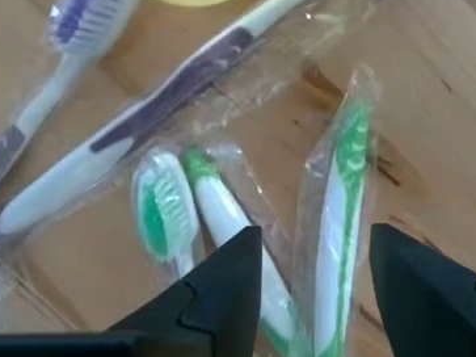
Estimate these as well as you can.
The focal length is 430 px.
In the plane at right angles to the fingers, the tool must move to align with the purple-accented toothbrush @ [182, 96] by 0.04 metres to the left and 0.03 metres up.
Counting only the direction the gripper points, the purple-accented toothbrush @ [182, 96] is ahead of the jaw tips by 0.04 metres.
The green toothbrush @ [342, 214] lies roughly 0.03 metres from the fingertips.
